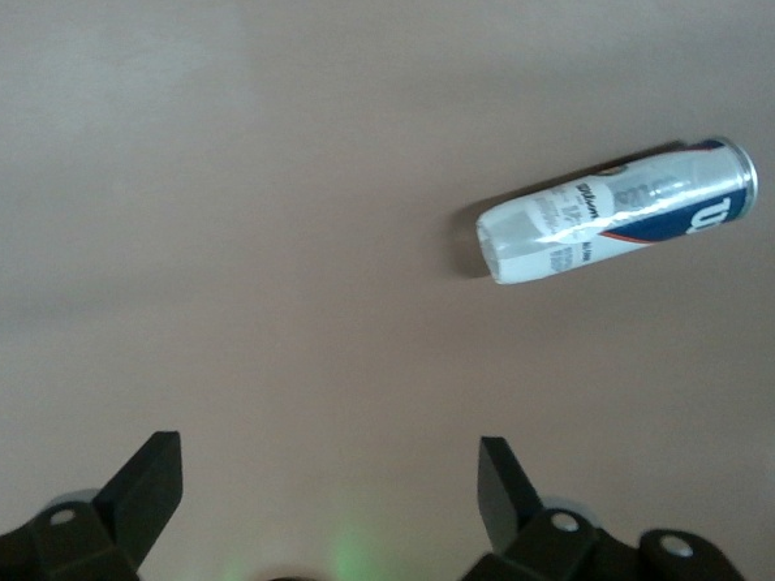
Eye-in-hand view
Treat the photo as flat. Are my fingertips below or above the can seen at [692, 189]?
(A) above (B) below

B

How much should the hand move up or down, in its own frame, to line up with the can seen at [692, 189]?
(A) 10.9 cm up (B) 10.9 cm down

A

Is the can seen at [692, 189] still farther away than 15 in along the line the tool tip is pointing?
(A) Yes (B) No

B

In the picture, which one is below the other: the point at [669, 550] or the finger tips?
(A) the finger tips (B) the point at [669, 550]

B

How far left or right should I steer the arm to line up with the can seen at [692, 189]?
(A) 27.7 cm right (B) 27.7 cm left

A

